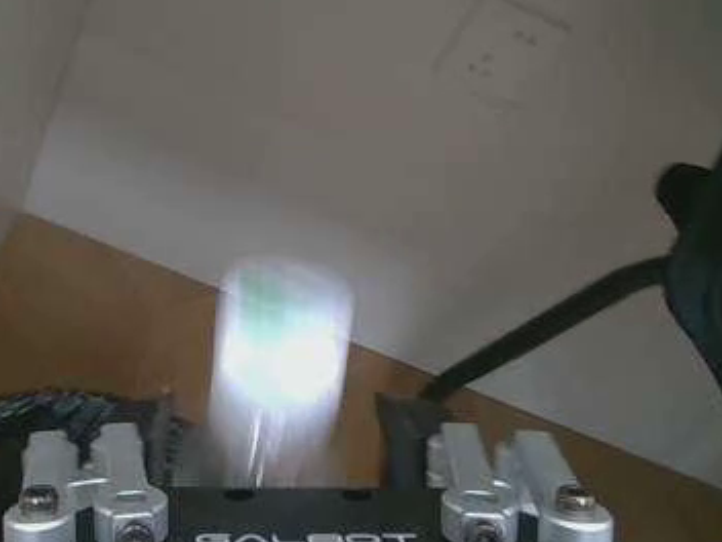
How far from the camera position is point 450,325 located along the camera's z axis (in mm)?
928

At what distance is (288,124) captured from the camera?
757mm

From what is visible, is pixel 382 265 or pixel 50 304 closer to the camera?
pixel 50 304

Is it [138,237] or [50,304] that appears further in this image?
[138,237]

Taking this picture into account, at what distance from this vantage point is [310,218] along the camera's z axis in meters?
0.827

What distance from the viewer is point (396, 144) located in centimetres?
77.9

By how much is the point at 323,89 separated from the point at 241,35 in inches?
3.55

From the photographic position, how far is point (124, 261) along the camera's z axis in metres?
0.847

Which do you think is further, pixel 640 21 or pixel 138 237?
pixel 138 237

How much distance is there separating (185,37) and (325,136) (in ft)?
0.531

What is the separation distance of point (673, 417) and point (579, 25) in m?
0.536

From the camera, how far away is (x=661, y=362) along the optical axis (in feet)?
3.203

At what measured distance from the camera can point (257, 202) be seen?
81.4cm

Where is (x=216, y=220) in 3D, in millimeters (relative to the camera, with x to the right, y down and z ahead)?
(-152, -52, 827)

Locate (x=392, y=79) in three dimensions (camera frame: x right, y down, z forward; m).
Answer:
(0.027, -0.174, 0.733)

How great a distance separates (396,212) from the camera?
32.57 inches

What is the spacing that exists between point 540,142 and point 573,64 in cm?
8.2

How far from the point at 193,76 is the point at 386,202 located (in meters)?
0.231

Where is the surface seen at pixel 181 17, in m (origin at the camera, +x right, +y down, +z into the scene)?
(-0.158, -0.223, 0.682)

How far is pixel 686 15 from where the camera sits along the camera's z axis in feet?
2.330

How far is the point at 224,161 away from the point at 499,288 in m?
0.330
